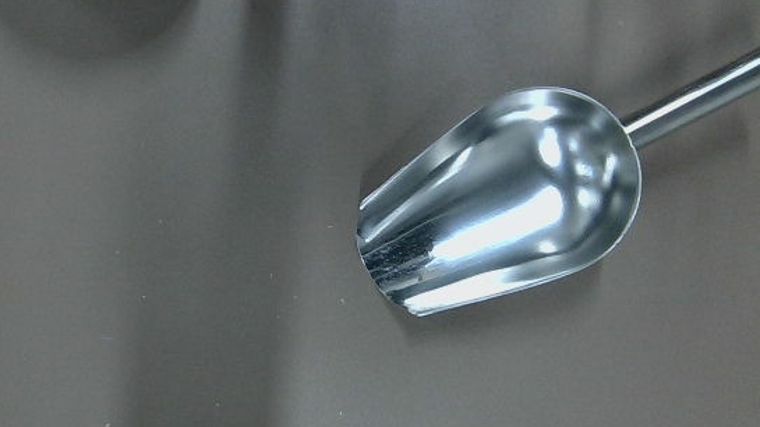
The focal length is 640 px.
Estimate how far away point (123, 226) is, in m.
0.376
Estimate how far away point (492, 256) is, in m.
0.347
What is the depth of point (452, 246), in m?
0.351
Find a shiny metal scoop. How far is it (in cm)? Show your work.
Position in the image: (523, 197)
Opposite edges: (542, 88), (590, 264)
Size in pixels = √((590 - 542)² + (264 - 88)²) = 182 px
Physical size ≈ 9.4 cm
Depth = focal length × physical size / size in pixels = 640 × 9.4 / 182 = 33.1 cm
